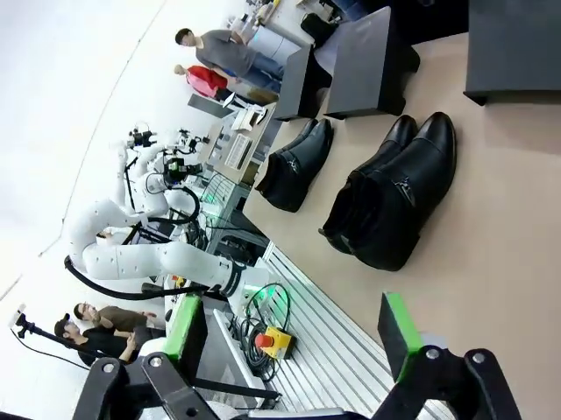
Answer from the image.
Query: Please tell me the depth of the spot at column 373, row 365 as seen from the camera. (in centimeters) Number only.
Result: 58.6
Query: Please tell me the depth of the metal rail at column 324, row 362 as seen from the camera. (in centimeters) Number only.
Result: 71.3
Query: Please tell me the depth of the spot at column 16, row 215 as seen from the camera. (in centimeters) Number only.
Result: 277.7
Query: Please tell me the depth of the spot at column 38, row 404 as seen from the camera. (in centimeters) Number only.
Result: 137.5
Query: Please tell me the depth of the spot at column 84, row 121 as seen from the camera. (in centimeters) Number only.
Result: 283.4
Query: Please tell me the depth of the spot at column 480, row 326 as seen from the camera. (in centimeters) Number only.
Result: 31.1
